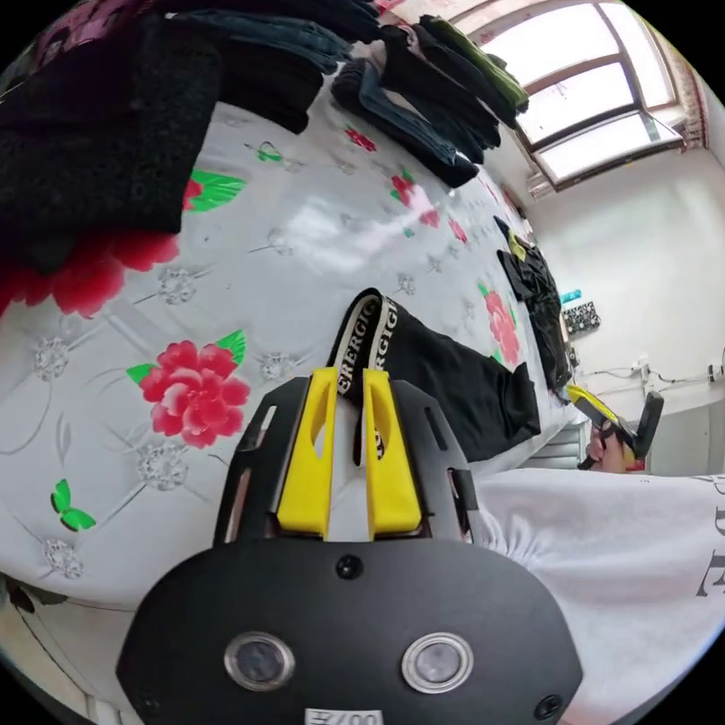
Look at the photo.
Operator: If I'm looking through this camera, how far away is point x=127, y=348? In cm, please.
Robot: I'd say 14.5 cm.
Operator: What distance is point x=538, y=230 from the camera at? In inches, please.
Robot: Close to 80.2 in.
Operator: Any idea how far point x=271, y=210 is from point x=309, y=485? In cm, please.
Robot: I get 30.7 cm.
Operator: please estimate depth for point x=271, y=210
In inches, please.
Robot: Point x=271, y=210 sits about 10.3 in away.
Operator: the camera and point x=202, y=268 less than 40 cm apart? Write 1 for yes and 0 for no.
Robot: 1
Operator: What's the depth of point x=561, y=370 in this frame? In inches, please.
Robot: Roughly 37.8 in.
